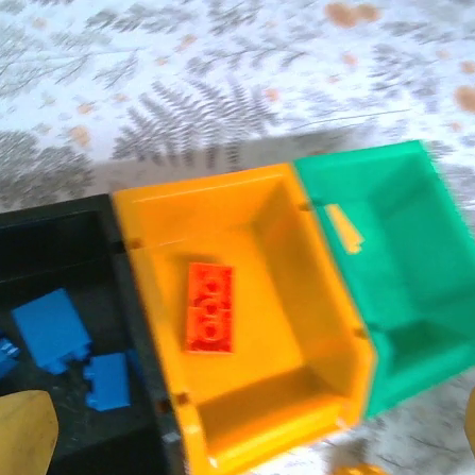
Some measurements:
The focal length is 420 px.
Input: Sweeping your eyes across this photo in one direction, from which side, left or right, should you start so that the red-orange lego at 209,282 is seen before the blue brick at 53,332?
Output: Right.
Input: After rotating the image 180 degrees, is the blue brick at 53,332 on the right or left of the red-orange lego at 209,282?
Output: Right.
